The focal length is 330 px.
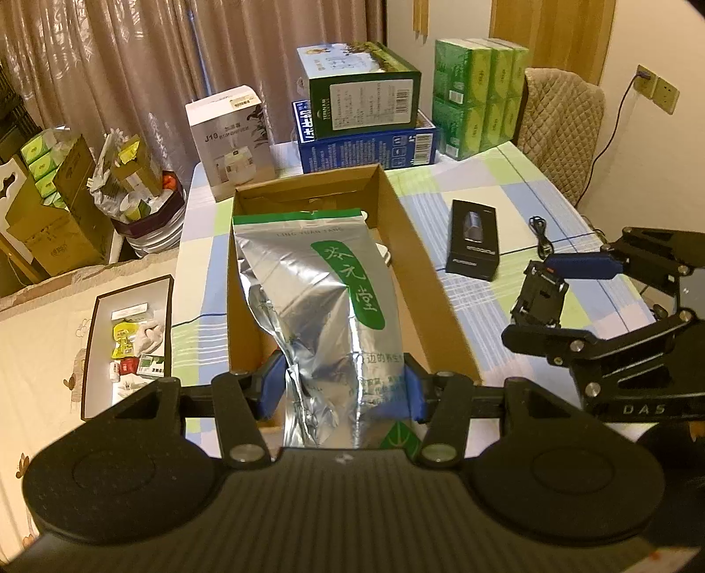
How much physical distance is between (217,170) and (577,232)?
71.2 cm

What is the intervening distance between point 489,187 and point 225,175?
0.53m

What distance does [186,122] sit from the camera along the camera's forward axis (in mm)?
1353

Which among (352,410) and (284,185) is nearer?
(352,410)

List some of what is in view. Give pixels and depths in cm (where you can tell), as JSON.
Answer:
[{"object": "open cardboard box", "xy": [423, 265], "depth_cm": 35.5}, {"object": "black cable", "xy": [541, 233]}, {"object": "black product box", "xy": [474, 242], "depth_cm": 46.5}, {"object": "silver foil pouch", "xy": [308, 291], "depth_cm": 13.9}, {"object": "white carton", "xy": [226, 136], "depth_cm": 51.8}, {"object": "green carton", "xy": [361, 87], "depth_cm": 49.8}]

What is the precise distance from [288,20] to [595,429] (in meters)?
1.62

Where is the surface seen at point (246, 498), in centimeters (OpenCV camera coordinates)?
(-1.7, 3.8, 4.6)

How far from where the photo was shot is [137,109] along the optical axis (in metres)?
1.20

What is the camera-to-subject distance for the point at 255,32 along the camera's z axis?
3.620 ft

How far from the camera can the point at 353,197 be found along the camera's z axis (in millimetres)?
479

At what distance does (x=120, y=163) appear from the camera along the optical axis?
87.5cm

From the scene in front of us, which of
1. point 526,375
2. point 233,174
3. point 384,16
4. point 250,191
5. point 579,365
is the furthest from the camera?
point 384,16

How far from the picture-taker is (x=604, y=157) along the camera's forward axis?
0.82 meters

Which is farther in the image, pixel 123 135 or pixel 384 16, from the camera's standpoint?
pixel 123 135

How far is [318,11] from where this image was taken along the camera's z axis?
1074 millimetres

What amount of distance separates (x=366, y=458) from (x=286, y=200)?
43.9cm

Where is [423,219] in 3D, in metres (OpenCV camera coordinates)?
(0.139, -0.105, 0.561)

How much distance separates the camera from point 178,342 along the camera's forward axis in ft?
1.41
